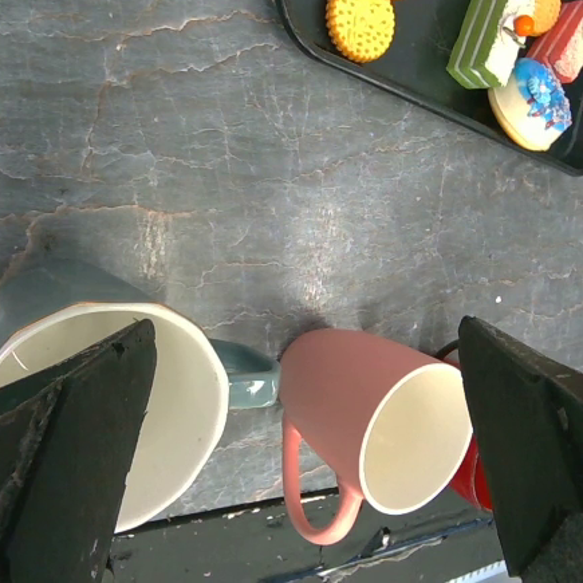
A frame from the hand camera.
Q: A speaker who always confuses left and right asks for 'the left one' of the blue-iced doughnut and the whitish mug in this picture. Which do they actually want, the whitish mug or the blue-iced doughnut?
A: the blue-iced doughnut
Q: A list of the two items meant to run from left to right was accidentally written right to left. Which item heads that mistaken list, the whitish mug or the blue-iced doughnut?
A: the blue-iced doughnut
Q: If the lens is focused on the whitish mug, should I tell the photographer to turn the focus nearer or farther to sharpen the blue-iced doughnut?
A: farther
Q: Scanning the photo from top to bottom, which of the whitish mug or the blue-iced doughnut would you reach last?
A: the whitish mug
Q: If the rule is 'grab the blue-iced doughnut unless it is closer to the camera than the whitish mug', should the blue-iced doughnut be grabbed?
A: yes
